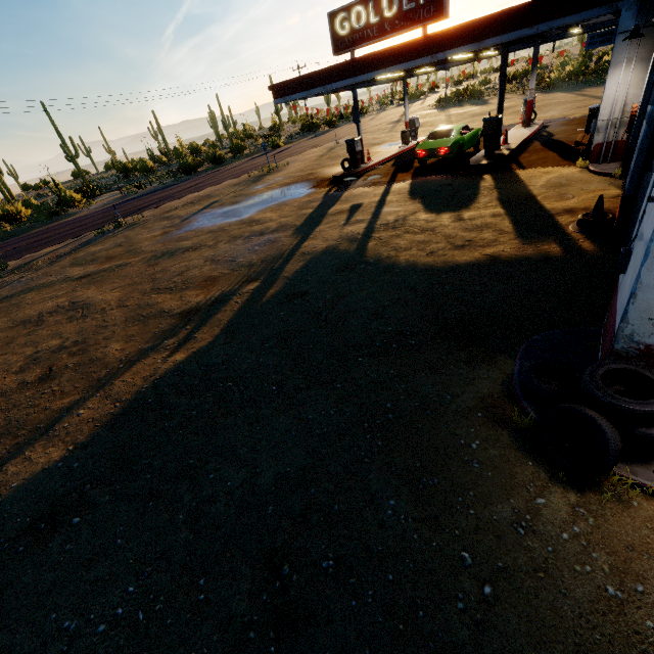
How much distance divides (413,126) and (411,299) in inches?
863

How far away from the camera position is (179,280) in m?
10.1

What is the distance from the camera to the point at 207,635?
2.89 metres

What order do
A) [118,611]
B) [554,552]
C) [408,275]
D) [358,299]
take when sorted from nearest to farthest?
[554,552] < [118,611] < [358,299] < [408,275]

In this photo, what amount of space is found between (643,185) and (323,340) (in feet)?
20.5

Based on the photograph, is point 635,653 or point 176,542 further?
point 176,542

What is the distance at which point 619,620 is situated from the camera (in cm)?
242

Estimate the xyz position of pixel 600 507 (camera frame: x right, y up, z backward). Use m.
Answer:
(2.51, -1.66, -3.00)

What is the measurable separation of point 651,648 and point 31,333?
12.6 meters

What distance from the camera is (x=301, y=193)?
16.9 m

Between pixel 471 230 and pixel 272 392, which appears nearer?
pixel 272 392

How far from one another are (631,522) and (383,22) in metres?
18.2

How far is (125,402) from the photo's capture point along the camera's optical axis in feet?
19.2

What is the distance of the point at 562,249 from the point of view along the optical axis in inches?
270

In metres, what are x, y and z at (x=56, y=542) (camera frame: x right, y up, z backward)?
(-3.26, -2.60, -3.95)

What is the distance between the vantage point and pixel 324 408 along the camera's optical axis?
4.75m

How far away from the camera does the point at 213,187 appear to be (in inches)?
923

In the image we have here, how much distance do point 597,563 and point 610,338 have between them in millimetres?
2263

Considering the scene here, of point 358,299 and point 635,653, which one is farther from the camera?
point 358,299

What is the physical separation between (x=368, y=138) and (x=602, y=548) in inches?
1309

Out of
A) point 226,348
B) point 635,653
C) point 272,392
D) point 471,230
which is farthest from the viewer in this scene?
point 471,230

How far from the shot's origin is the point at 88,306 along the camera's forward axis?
32.4 ft

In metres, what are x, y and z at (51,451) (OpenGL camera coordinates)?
(-4.38, -1.98, -5.20)
